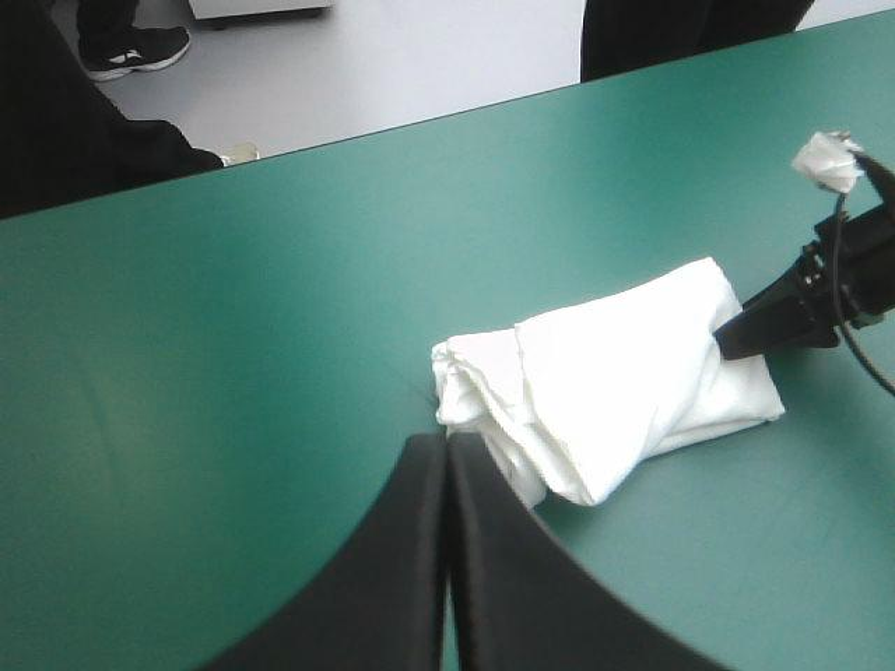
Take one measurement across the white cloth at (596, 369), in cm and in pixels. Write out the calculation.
True span ≈ 12.1 cm
Edges: (577, 307), (629, 472)
Span in the image = √((629 − 577)² + (472 − 307)²) = 173 px
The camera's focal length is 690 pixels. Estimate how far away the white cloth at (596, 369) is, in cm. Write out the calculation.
Depth = focal length × true span ÷ span in the image = 690 × 12.1 ÷ 173 = 48.3 cm
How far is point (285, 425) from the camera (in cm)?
50.5
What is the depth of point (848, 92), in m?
0.646
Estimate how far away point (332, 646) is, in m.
0.062
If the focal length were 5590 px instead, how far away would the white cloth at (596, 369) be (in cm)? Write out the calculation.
Depth = focal length × true span ÷ span in the image = 5590 × 12.1 ÷ 173 = 391.0 cm
